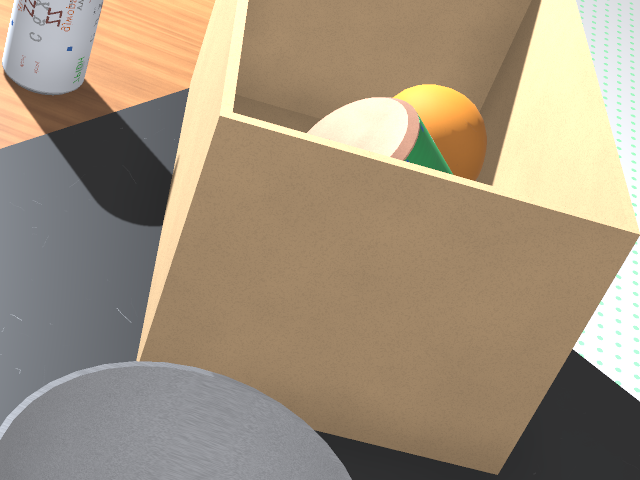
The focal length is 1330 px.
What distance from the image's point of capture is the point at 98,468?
604 mm

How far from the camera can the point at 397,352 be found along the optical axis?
65.9cm

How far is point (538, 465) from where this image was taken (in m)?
0.727

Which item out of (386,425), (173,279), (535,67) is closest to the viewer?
(173,279)

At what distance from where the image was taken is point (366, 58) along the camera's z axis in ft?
2.936

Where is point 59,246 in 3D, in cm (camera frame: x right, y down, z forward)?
(-14.5, 0.4, 74.1)

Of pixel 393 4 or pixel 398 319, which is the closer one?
pixel 398 319

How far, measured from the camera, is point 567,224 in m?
0.609

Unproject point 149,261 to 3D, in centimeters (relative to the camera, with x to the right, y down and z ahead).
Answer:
(-9.7, 1.2, 75.6)

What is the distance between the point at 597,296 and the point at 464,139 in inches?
5.17

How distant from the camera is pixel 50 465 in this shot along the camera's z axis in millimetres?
586

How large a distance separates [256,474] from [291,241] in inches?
4.28

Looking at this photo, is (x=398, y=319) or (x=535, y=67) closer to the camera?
(x=398, y=319)

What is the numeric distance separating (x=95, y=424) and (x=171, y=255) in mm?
91

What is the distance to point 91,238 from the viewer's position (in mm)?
755

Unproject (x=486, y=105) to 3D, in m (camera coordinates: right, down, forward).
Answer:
(0.113, -0.091, 0.905)

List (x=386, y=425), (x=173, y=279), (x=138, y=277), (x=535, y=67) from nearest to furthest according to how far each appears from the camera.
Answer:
(x=173, y=279) < (x=386, y=425) < (x=138, y=277) < (x=535, y=67)

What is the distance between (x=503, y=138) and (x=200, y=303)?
0.930 ft

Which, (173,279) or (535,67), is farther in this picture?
(535,67)

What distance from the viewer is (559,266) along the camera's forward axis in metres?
0.624

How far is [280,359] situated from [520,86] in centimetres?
27.6

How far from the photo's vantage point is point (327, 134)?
679 mm

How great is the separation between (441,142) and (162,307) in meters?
0.181
